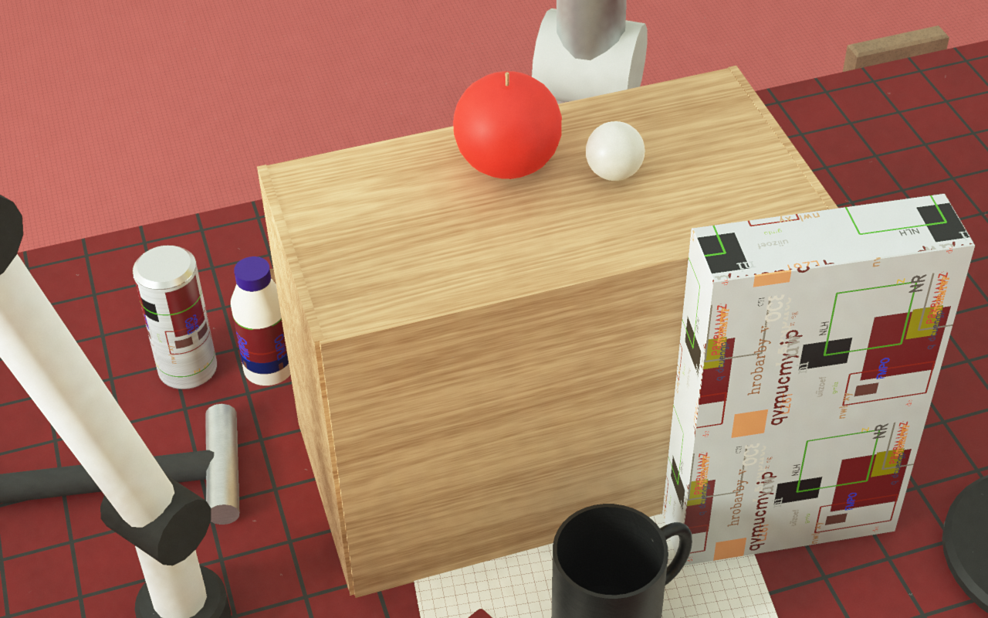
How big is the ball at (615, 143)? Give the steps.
Physical size ≈ 4.2 cm
Edge pixels: (615, 121), (615, 180)
Size in pixels = 180 - 121 = 59 px
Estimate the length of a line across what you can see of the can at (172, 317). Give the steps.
Physical size ≈ 5.2 cm
Edge pixels: (145, 324), (205, 309)
Size in pixels = sqrt((205 - 145)^2 + (324 - 309)^2) = 62 px
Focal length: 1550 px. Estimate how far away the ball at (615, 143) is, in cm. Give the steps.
Depth = focal length * physical size / size in pixels = 1550 * 4.2 / 59 = 110.3 cm
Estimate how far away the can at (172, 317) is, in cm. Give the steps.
Depth = focal length * physical size / size in pixels = 1550 * 5.2 / 62 = 130.0 cm
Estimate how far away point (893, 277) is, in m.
1.049
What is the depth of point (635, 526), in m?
1.165
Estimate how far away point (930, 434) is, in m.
1.342
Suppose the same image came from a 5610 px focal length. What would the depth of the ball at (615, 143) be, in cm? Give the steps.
Depth = focal length * physical size / size in pixels = 5610 * 4.2 / 59 = 399.4 cm
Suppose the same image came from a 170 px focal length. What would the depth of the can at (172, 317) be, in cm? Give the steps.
Depth = focal length * physical size / size in pixels = 170 * 5.2 / 62 = 14.3 cm
